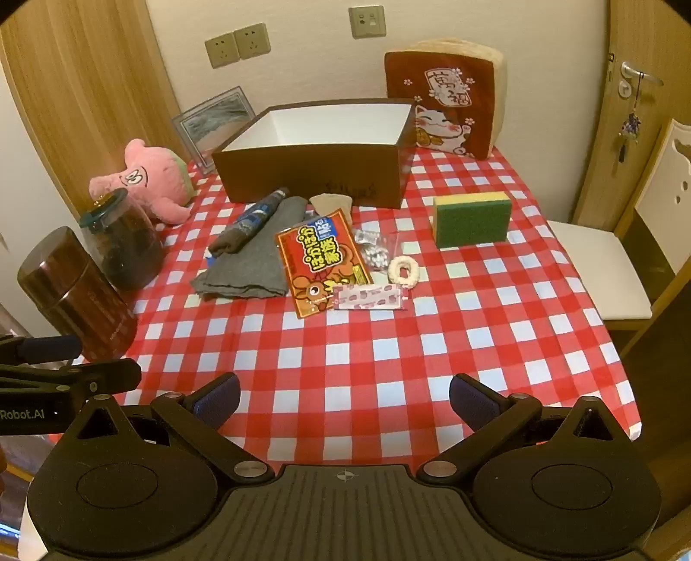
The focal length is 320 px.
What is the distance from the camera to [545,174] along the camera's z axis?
895 millimetres

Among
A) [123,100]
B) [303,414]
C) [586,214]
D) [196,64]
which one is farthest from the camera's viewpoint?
[586,214]

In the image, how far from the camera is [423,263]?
43.8cm

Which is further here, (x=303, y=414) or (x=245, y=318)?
(x=245, y=318)

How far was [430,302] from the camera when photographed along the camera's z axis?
1.286 ft

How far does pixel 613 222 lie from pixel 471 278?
964 millimetres

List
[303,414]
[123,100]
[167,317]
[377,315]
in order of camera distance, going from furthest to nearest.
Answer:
[123,100], [167,317], [377,315], [303,414]

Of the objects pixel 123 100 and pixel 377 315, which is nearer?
pixel 377 315

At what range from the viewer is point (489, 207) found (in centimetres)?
40.0

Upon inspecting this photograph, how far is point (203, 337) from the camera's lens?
0.406 m

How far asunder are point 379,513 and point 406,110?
0.707m

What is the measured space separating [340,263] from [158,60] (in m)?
0.813

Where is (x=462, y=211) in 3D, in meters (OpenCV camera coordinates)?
(0.159, -0.118, 0.406)

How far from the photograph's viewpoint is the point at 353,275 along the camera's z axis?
415mm

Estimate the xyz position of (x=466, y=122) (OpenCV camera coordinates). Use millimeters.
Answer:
(245, -355, 549)

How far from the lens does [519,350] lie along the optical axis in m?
0.326

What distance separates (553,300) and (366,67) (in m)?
0.726

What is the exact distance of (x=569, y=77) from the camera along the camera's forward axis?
2.007 ft

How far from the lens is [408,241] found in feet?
1.544

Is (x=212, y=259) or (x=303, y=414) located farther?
(x=212, y=259)

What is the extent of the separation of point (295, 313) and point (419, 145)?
489mm

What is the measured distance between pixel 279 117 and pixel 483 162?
1.577 feet

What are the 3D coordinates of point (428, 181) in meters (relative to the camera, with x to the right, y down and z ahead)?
(0.157, -0.220, 0.565)
